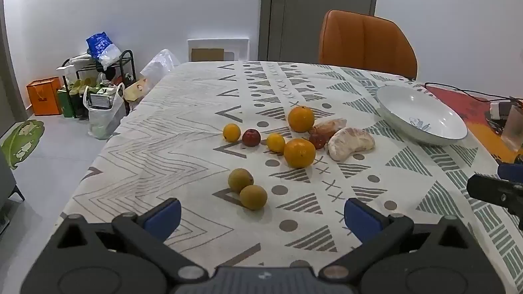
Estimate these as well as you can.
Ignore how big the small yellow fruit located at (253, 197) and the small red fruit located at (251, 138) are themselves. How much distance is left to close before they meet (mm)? 95
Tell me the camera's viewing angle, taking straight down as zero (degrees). 53
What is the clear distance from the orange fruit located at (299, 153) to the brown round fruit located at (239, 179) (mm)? 54
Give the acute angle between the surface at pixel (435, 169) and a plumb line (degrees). 90
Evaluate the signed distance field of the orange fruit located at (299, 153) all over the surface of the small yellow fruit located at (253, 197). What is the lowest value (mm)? 62
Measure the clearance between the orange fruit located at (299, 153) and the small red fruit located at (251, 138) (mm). 46
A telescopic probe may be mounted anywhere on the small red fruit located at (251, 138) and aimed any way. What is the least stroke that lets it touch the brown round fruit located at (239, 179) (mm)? 73
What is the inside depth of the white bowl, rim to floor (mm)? 34
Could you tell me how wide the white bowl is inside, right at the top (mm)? 190
